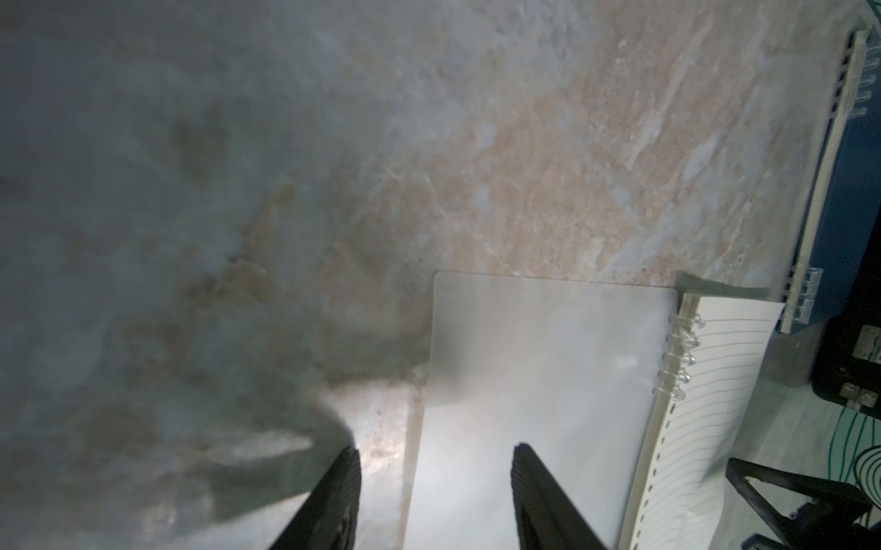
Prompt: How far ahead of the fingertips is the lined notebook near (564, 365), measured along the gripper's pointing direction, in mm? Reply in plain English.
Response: Along the gripper's pointing direction, the lined notebook near (564, 365) lies ahead of the fingertips by 43mm.

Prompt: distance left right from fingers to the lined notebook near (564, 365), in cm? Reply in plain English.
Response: To be in line with the lined notebook near (564, 365), the fingertips should slide 5.7cm to the right.

